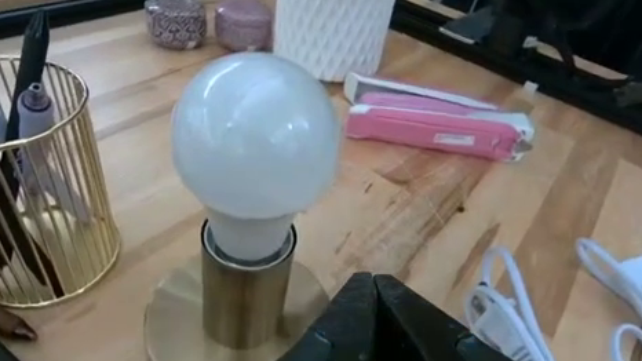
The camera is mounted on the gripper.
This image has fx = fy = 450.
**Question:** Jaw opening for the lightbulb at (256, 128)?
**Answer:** It's about 5.5 centimeters across.

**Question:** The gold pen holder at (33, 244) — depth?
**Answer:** 20.8 centimeters from the camera.

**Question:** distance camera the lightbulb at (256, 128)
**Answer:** That's 14.0 centimeters.

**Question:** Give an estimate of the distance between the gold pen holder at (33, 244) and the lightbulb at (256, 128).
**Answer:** approx 13.9 centimeters

